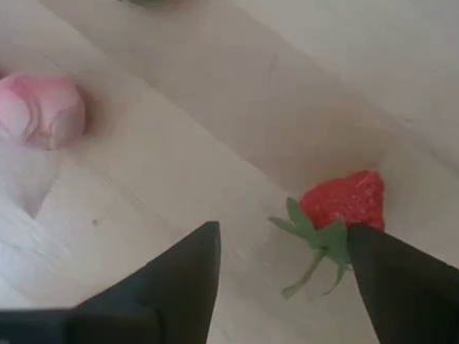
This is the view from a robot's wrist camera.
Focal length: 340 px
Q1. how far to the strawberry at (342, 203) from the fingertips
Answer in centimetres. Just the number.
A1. 2.2

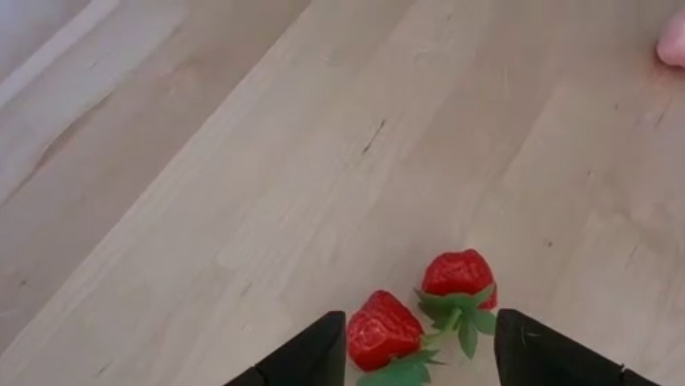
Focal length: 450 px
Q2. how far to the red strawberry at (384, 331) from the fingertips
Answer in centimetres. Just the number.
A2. 6.3

